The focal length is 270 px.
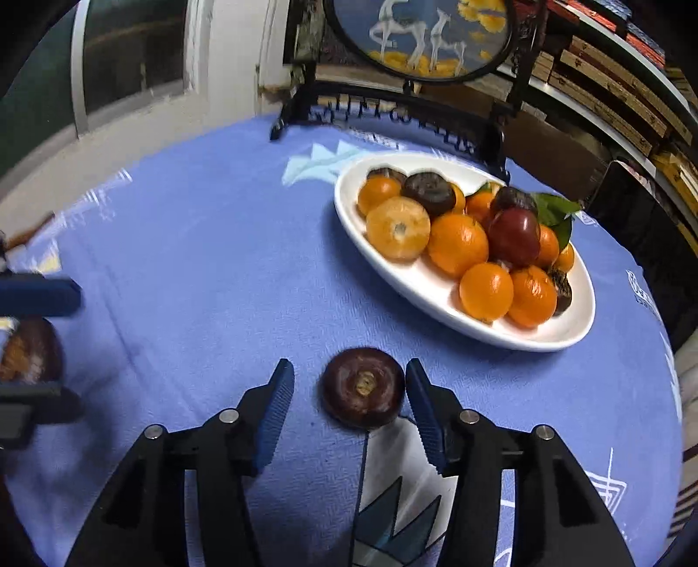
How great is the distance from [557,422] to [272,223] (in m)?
0.265

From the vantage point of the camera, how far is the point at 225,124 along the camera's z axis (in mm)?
1018

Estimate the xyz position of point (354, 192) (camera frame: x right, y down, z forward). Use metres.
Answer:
(0.002, -0.085, 0.208)

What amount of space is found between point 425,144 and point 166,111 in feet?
3.621

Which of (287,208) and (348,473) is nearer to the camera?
(348,473)

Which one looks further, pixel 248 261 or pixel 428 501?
pixel 248 261

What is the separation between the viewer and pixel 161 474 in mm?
46

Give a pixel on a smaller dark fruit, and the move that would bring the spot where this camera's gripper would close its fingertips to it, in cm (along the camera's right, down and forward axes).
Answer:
[362, 387], offset (0.4, 0.4, -1.5)

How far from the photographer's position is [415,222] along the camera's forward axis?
0.539ft

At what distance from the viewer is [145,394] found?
107 mm

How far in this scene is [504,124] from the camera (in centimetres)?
34.9

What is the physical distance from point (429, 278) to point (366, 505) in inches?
5.79

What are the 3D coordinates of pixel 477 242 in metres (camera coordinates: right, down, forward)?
(0.083, -0.037, 0.162)

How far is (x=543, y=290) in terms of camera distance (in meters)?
0.147

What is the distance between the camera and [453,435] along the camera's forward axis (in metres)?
0.070

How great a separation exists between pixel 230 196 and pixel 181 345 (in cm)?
16.0

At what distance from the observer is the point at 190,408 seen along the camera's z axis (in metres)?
0.110
